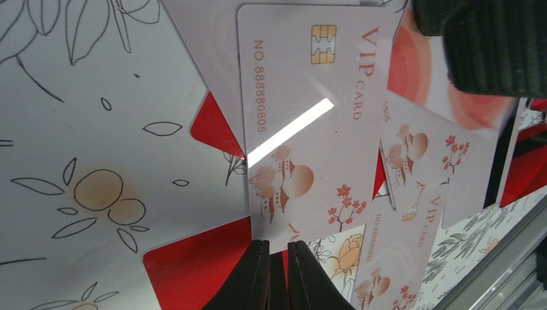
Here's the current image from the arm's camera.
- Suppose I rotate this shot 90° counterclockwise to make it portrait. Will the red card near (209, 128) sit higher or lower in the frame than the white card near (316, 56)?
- lower
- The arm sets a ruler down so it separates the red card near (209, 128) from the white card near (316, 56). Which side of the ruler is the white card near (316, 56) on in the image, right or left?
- right
